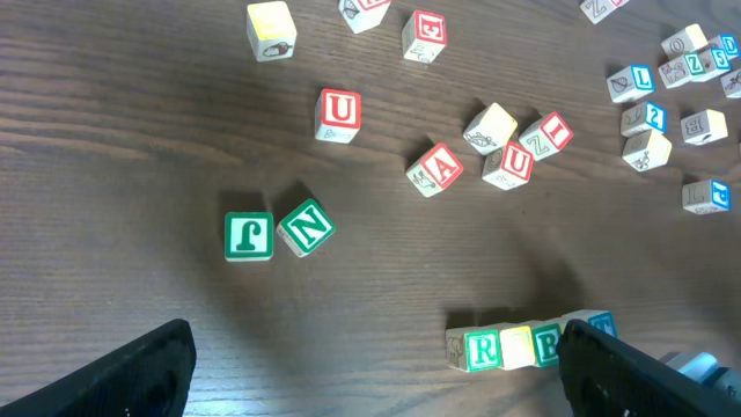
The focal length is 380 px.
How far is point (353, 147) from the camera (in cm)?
31.8
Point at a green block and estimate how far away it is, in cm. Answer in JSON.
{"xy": [248, 226], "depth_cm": 24.9}
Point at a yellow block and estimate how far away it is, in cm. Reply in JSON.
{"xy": [276, 27], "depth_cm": 28.3}
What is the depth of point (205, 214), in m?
0.27
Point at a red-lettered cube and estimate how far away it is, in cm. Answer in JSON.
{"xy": [338, 111], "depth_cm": 28.6}
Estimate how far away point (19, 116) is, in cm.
24.5
